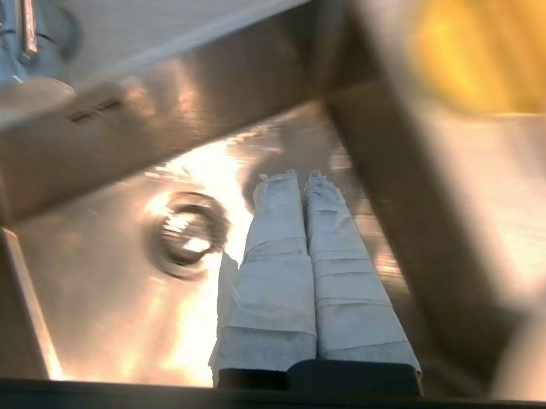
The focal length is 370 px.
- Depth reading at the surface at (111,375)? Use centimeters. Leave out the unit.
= 48.7
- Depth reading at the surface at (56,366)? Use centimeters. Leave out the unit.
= 48.7
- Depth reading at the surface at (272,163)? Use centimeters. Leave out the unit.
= 52.2
